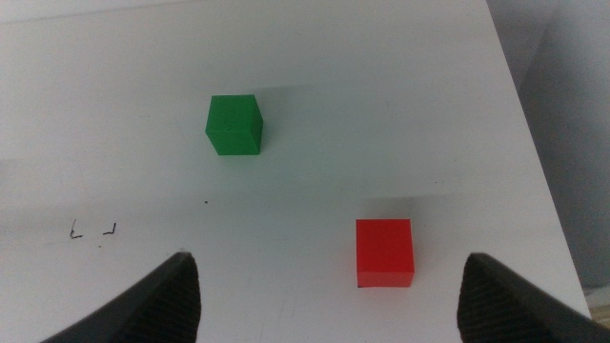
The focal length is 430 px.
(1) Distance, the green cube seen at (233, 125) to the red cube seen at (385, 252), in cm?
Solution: 20.6 centimeters
